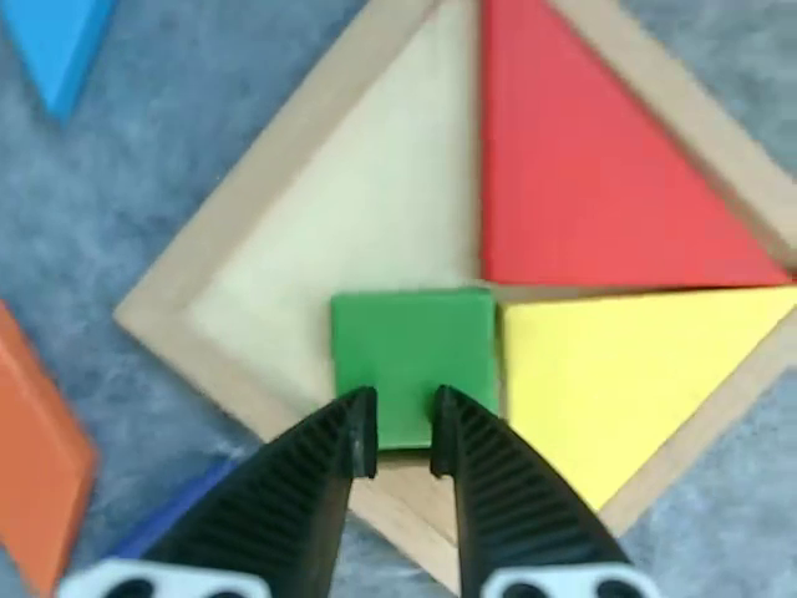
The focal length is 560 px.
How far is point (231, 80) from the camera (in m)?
0.12
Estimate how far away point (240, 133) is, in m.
0.12
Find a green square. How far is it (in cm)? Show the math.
Position in the image: (414, 356)
Edge pixels: (334, 374), (497, 367)
Span in pixels = √((497 − 334)² + (374 − 367)²) = 163 px
Real span ≈ 3.6 cm
Depth = focal length × real span ÷ span in pixels = 560 × 3.6 ÷ 163 = 12.4 cm
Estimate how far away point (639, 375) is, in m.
0.12
